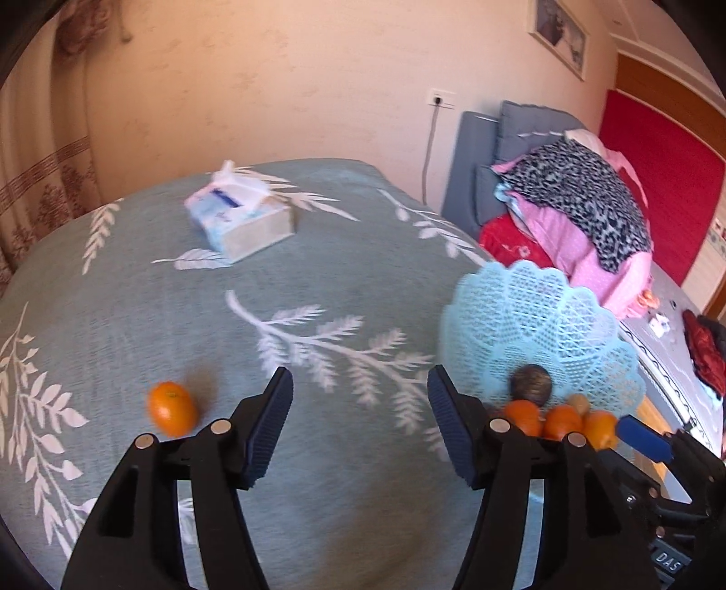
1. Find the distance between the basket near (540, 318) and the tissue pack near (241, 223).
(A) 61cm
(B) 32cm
B
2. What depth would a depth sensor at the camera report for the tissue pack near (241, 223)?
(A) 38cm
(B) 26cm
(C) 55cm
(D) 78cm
B
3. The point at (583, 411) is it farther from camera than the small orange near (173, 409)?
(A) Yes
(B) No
A
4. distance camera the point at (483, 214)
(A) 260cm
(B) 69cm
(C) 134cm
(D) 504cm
C
